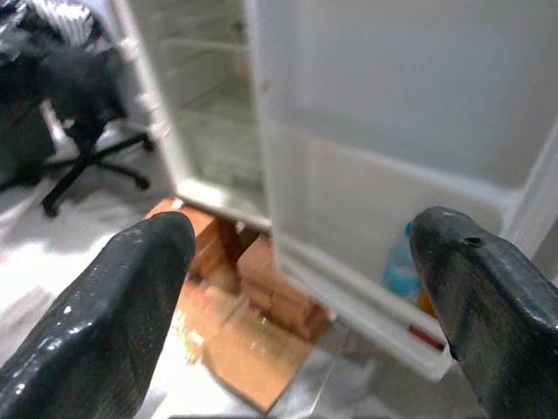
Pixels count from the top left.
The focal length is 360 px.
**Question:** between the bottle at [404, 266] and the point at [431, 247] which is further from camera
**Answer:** the bottle at [404, 266]

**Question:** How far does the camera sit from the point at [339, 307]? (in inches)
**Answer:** about 25.0 inches

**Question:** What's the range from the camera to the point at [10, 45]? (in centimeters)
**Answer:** about 105.8 centimeters

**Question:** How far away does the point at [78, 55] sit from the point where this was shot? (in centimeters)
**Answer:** about 114.5 centimeters

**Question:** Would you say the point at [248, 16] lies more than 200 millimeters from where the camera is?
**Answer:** yes

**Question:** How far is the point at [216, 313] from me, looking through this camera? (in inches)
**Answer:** about 39.1 inches

